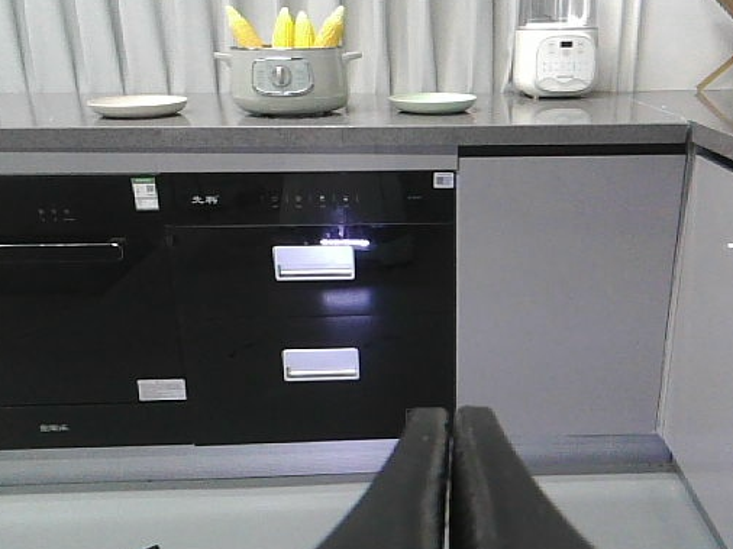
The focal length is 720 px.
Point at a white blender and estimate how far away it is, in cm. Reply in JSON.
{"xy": [558, 32], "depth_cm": 175.4}
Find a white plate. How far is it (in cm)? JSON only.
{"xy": [136, 105], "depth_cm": 154.9}
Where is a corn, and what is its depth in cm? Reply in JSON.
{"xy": [245, 35], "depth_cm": 151.0}
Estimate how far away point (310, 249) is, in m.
1.490
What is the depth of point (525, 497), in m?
0.089
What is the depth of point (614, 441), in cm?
169.4
